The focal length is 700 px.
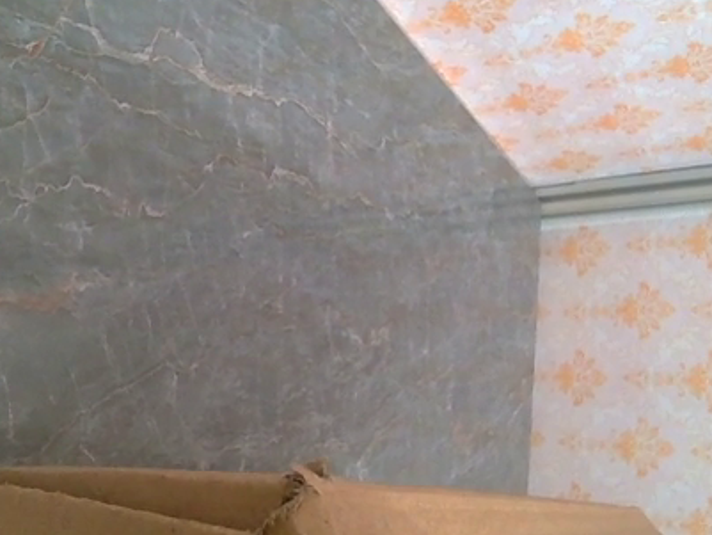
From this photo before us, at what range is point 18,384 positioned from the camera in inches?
8.75

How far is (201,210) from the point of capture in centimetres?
31.0

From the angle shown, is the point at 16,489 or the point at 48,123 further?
the point at 48,123

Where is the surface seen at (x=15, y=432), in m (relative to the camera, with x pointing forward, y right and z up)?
(0.219, -0.115, -0.055)

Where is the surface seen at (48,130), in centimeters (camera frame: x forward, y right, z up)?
(24.1, -10.9, 4.9)

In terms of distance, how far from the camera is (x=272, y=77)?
14.34 inches

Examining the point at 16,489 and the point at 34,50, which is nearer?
the point at 16,489

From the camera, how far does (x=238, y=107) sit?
1.110ft

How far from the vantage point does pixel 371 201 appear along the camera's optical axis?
452 mm

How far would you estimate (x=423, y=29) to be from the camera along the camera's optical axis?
21.51 inches

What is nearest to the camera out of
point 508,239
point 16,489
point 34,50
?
point 16,489

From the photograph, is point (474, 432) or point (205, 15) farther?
point (474, 432)

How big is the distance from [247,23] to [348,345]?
0.609 feet

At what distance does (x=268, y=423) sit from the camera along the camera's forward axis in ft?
1.13

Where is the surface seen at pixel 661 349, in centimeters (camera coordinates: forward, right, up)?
(73.7, 30.4, -8.4)

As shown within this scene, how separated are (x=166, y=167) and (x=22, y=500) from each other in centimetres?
20.4

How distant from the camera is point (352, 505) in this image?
0.10m

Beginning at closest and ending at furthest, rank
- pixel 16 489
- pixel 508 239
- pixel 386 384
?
pixel 16 489 → pixel 386 384 → pixel 508 239

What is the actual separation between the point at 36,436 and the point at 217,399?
9.7 cm

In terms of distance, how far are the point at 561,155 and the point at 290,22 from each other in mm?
440

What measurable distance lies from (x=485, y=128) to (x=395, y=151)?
9.33 inches

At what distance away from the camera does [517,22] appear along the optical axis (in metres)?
0.54

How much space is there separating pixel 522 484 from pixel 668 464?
0.14 meters
